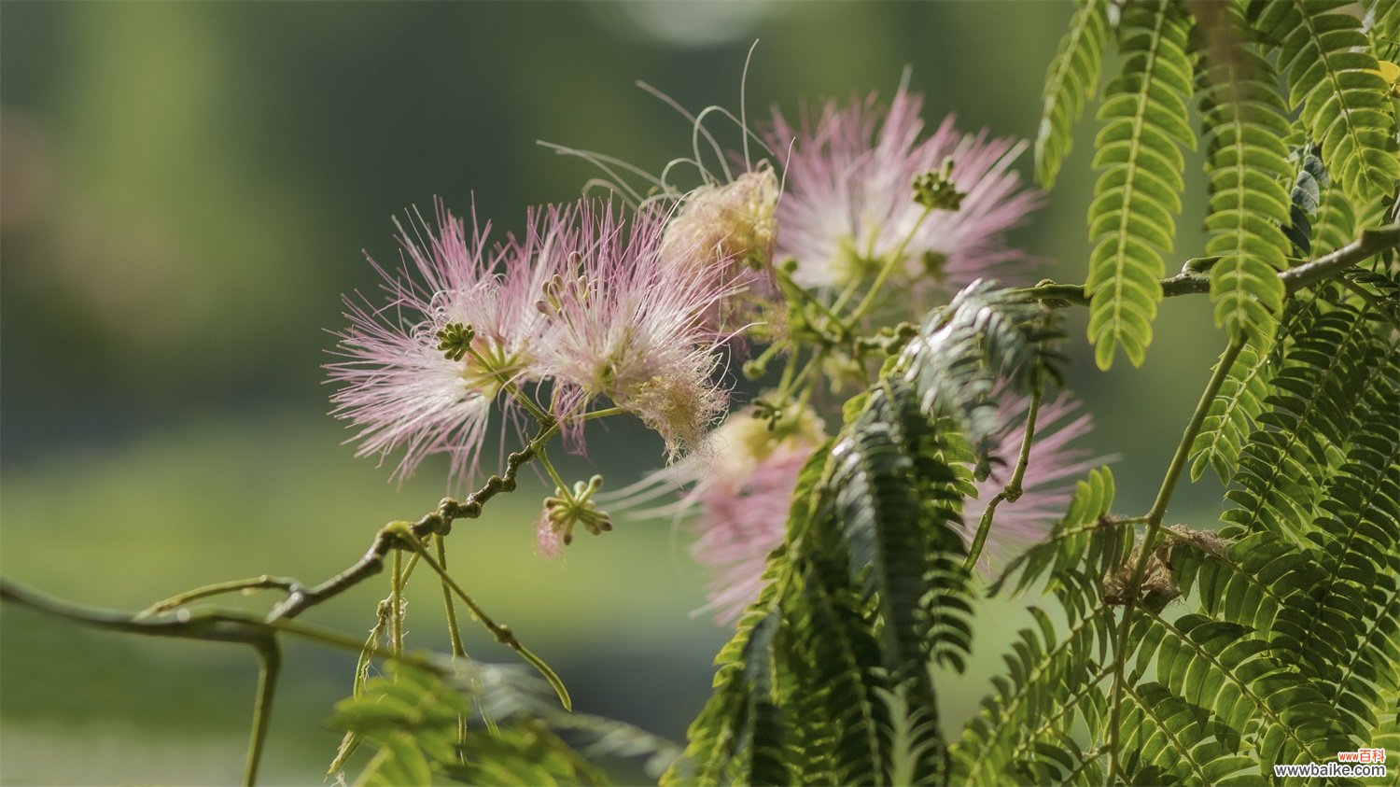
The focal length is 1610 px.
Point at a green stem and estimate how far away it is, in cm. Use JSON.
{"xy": [1153, 537], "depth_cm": 27.5}
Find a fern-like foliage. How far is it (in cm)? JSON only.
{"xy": [870, 573], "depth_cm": 24.3}
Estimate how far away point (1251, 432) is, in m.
0.30
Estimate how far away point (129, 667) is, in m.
0.24
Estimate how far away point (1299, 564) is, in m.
0.28
